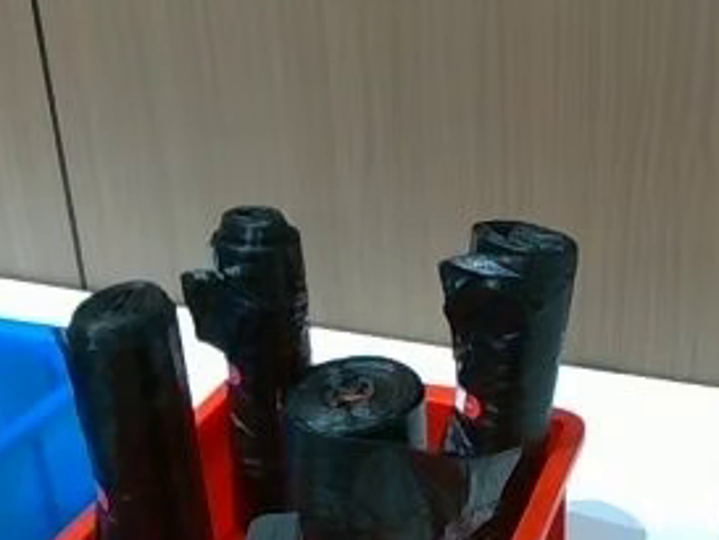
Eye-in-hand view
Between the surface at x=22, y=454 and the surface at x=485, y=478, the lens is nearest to the surface at x=485, y=478.
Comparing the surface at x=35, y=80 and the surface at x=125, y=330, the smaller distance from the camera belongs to the surface at x=125, y=330.
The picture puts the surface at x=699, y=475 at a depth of 54 cm.
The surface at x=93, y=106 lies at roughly 73 cm from the camera.
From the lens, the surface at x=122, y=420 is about 39 cm away.
